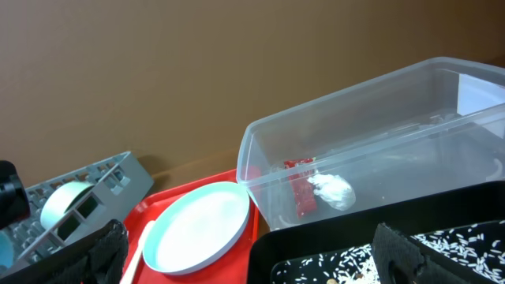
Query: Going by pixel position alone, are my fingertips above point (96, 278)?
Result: yes
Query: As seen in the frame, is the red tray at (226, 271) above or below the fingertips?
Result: below
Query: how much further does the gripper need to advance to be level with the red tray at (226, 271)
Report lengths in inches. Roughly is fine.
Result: 6 in
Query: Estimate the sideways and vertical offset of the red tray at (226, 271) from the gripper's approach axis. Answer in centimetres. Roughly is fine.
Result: left by 3 cm, then down by 21 cm
